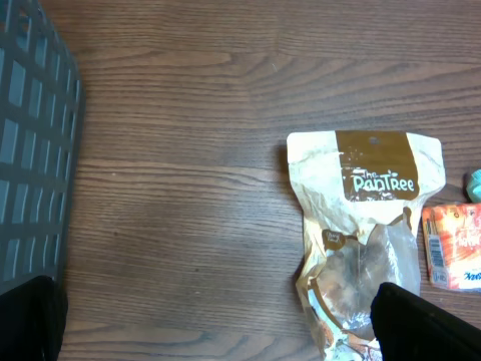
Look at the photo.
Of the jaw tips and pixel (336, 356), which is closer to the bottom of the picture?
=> Pixel (336, 356)
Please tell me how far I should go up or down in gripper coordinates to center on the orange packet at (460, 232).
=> 9.7 centimetres down
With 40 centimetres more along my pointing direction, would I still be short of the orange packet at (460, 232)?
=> Nope
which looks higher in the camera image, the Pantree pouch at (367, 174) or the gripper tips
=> The Pantree pouch at (367, 174)
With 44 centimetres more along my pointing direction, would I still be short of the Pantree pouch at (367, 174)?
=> Nope
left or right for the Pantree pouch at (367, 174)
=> right
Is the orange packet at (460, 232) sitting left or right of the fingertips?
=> right
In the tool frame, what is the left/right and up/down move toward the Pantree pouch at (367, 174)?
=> 13.1 centimetres to the right, 4.6 centimetres down
